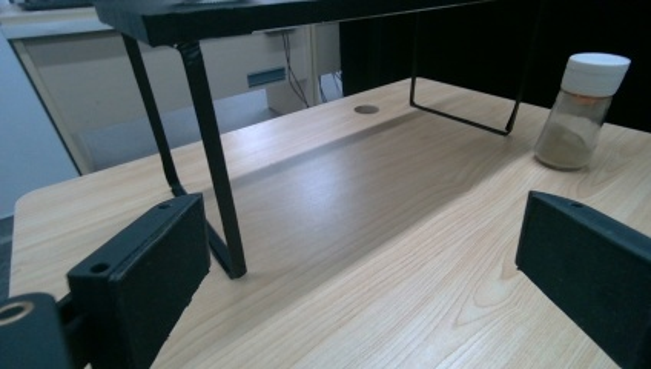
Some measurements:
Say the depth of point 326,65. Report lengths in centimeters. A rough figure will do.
roughly 205 centimeters
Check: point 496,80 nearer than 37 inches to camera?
no
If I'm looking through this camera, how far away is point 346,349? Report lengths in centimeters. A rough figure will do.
roughly 30 centimeters
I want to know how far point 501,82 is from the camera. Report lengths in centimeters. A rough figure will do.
roughly 122 centimeters
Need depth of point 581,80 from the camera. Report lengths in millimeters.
roughly 480 millimeters
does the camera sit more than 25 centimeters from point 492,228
yes
